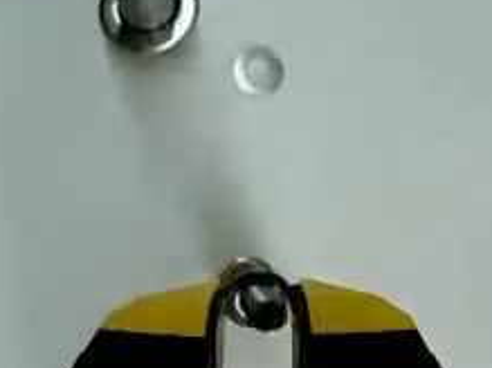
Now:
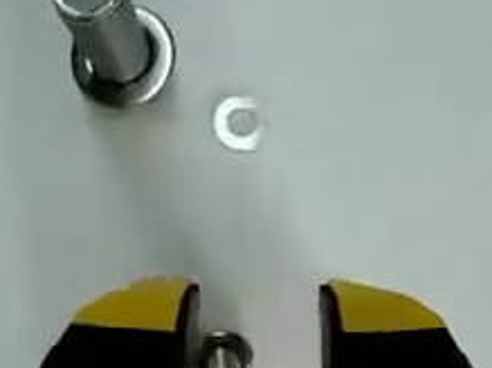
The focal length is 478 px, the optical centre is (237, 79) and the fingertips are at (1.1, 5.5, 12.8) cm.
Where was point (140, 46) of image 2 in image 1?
out of view
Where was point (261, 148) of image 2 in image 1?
[278, 96]
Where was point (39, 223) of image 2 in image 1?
[60, 172]
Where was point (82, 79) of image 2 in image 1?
[108, 26]
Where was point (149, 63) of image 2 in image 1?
[174, 13]
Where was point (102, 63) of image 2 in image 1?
[131, 9]
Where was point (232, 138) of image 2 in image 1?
[251, 85]
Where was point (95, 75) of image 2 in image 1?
[123, 21]
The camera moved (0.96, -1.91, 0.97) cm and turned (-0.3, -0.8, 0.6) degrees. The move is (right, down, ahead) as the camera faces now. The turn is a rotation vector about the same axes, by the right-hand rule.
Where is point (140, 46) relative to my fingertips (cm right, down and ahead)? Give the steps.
In image 1: out of view, so can't triangulate
Depth by eye ≈ 15.0 cm
Right of the camera = (x − centre x) × depth ÷ focal length = (140 − 237) × 15.0 ÷ 478 = -3.0 cm
Down from the camera = (y − centre y) × depth ÷ focal length = (46 − 79) × 15.0 ÷ 478 = -1.0 cm
Offset = (right, down, depth) − fingertips = (-3.0, -1.0, 15.0) − (1.1, 5.5, 12.8) = (-4.1, -6.5, 2.2) cm
Between the fingers? no
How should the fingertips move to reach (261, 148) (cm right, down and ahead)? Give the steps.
In image 1: (278, 96)
Lens distortion: small
Without the rotation = (278, 96) rotated by (0.3, 0.8, -0.6) degrees = (285, 93)
Parallax in y = 93 − 148 = -55 px
Pixels from centre = 93 − 79 = 14 px
Depth = (focal length × move down − pixels from centre × move ahead) ÷ parallax = (478 × (-1.91) − 14 × 0.97) ÷ (-55) = (-912.98 − 13.58) ÷ (-55) = -926.56 ÷ (-55) = 16.8 cm
Right of the camera = (x − centre x) × depth ÷ focal length = (261 − 237) × 16.8 ÷ 478 = 0.8 cm
Down from the camera = (y − centre y) × depth ÷ focal length = (148 − 79) × 16.8 ÷ 478 = 2.4 cm
Offset = (right, down, depth) − fingertips = (0.8, 2.4, 16.8) − (1.1, 5.5, 12.8) = (-0.3, -3.1, 4.0) cm
Between the fingers? no
